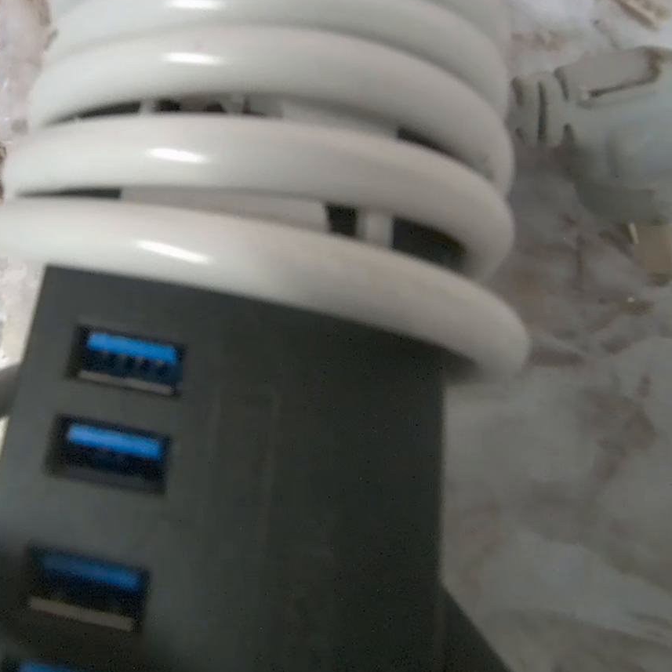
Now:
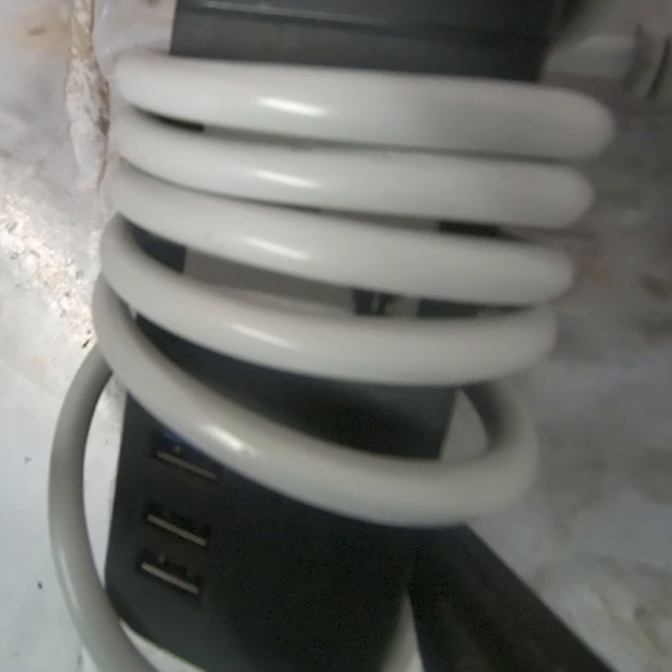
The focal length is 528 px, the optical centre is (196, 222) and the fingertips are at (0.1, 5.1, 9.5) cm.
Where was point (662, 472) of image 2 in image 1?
[550, 507]
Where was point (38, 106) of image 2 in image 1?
out of view
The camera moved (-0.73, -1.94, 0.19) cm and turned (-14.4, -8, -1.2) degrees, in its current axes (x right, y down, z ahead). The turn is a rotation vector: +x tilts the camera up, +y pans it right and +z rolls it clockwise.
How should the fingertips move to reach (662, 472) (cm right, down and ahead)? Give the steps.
Match in image 1: (550, 507)
Lens distortion: small
Corrected for the turn = (550, 507) rotated by (14.4, 8, 1.2) degrees = (618, 381)
Shift in y = 381 - 472 = -91 px
Pixels from centre = 381 - 222 = 159 px
Depth = (focal length * move down - pixels from centre * move ahead) / shift = (528 * (-1.94) - 159 * 0.19) / (-91) = (-1024.32 - 30.21) / (-91) = -1054.53 / (-91) = 11.6 cm
Right of the camera: about 10.3 cm
Down from the camera: about 5.1 cm
From the fingertips = (right, down, depth) - fingertips = (10.3, 5.1, 11.6) - (0.1, 5.1, 9.5) = (10.2, 0.0, 2.1) cm
Between the fingers? no
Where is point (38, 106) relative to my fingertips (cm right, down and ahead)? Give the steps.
Match in image 1: out of view, so can't triangulate
Depth by eye: about 12.7 cm
Right of the camera: about -3.8 cm
Down from the camera: about -2.6 cm
From the fingertips = (right, down, depth) - fingertips = (-3.8, -2.6, 12.7) - (0.1, 5.1, 9.5) = (-3.9, -7.7, 3.2) cm
Between the fingers? no
